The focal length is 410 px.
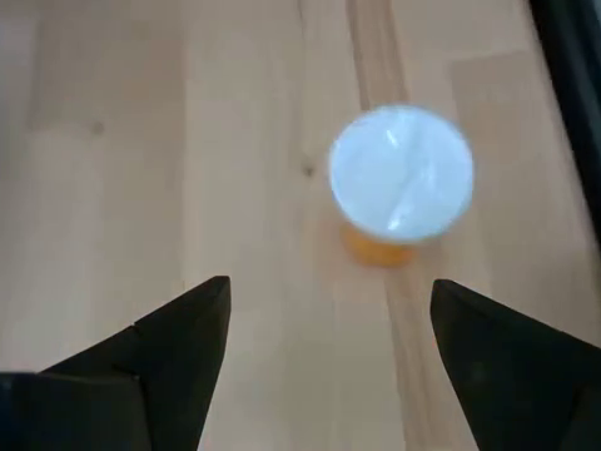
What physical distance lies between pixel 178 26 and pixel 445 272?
0.730 feet

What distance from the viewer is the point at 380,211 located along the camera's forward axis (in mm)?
137

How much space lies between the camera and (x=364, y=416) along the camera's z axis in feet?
0.582

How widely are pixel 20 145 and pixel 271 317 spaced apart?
0.190 metres

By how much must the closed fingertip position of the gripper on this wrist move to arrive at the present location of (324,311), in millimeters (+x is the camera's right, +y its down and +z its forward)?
(3, 21, 84)

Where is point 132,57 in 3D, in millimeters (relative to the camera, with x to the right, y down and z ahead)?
(-108, -108, 258)

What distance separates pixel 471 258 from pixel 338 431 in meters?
0.100

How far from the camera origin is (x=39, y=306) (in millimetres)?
210

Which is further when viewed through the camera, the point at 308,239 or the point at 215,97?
the point at 215,97

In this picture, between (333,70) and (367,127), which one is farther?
(333,70)

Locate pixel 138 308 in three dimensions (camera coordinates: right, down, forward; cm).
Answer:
(-8.3, 4.2, 20.4)

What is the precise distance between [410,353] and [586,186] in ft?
0.393

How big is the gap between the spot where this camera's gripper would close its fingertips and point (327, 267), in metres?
0.091

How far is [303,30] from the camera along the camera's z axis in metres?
0.249

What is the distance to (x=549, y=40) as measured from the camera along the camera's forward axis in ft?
0.738

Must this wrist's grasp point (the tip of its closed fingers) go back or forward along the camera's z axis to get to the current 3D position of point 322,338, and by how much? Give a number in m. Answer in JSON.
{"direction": "forward", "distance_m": 0.080}

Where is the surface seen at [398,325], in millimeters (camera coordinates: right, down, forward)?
(46, 46, 188)

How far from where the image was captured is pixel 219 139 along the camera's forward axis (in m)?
0.231

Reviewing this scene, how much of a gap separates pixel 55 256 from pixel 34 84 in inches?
4.81

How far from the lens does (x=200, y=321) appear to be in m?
0.082

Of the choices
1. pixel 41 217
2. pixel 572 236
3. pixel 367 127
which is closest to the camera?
pixel 367 127

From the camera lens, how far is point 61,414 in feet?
0.140

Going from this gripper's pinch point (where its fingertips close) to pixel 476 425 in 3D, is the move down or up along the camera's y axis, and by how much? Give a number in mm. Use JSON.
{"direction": "down", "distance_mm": 21}

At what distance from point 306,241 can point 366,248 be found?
3.9 centimetres

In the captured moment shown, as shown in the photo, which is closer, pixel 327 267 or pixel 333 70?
pixel 327 267

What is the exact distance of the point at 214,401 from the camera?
18.6 centimetres

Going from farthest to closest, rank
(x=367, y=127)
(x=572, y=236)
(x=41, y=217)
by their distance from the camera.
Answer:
(x=41, y=217)
(x=572, y=236)
(x=367, y=127)
